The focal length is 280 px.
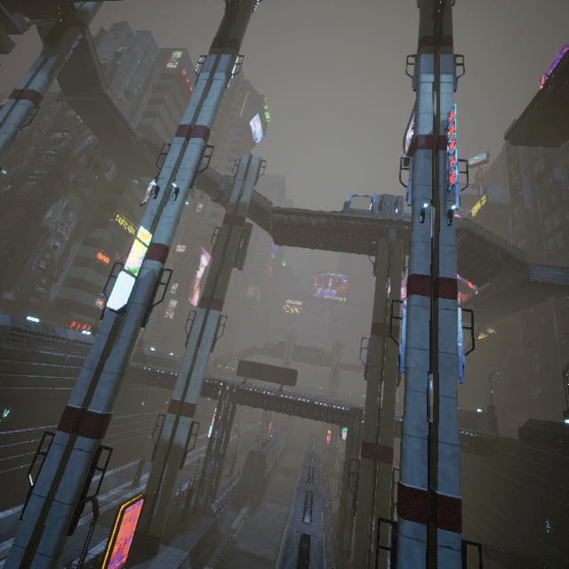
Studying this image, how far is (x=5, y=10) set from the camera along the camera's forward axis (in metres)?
27.2

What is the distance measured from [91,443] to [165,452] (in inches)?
437

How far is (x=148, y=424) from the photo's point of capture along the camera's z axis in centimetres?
3959

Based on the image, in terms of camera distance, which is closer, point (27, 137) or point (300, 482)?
point (300, 482)

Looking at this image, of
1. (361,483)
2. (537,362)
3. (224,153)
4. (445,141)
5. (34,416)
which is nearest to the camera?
(445,141)

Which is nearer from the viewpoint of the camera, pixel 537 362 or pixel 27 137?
pixel 537 362

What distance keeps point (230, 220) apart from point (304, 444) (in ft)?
230

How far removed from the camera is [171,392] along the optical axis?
44.4 metres

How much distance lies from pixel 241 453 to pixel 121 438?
75.6 feet

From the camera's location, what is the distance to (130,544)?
1752 cm

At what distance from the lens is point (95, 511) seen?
14633 mm

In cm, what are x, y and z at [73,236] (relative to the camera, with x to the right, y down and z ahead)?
(-2850, -642, 3841)

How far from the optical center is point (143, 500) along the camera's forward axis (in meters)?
18.2

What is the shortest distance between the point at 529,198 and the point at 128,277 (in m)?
54.9

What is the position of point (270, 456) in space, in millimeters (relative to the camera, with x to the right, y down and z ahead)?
(-1885, 23526, 38906)

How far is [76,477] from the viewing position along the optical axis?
40.9 ft

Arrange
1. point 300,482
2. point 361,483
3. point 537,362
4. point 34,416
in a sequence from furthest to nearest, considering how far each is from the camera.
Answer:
point 537,362
point 300,482
point 34,416
point 361,483

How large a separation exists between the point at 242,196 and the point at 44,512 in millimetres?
26891

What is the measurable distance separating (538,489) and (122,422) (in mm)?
40349

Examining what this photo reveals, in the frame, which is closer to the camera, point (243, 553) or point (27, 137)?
point (243, 553)

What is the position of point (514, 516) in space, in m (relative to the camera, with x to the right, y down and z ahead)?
(18.76, 18.97, 23.22)

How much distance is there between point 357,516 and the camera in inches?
767

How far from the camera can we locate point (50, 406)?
2478 cm
